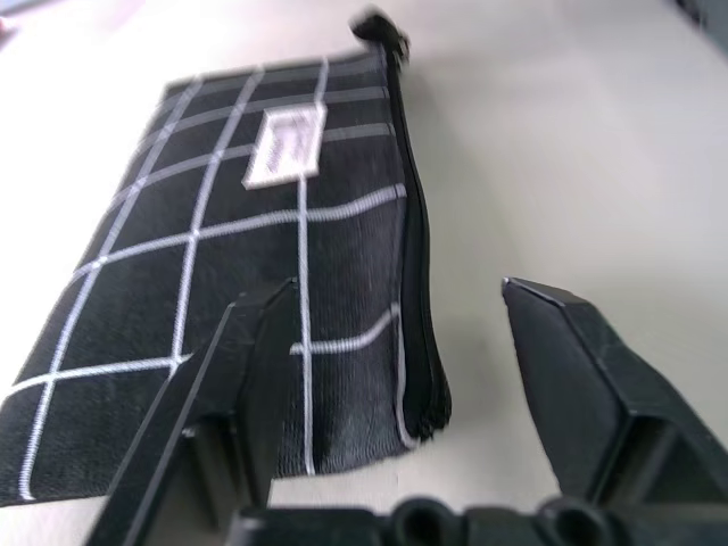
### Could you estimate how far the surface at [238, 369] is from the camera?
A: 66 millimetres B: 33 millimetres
A: 66 millimetres

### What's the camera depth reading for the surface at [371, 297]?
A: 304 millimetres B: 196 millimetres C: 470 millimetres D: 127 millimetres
D: 127 millimetres

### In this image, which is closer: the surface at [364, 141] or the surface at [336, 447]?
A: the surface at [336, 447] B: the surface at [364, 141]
A: the surface at [336, 447]

